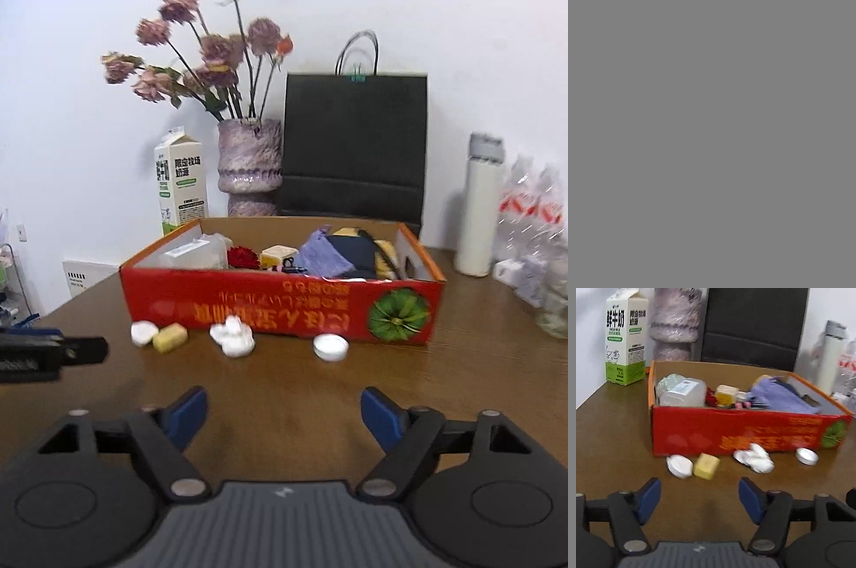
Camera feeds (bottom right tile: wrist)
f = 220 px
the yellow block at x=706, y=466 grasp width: 2.6 cm
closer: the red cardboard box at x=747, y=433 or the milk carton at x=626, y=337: the red cardboard box
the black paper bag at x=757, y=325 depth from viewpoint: 49.9 cm
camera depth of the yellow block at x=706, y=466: 25.1 cm
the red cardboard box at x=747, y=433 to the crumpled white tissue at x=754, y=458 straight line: 3.3 cm
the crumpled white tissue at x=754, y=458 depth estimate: 26.5 cm
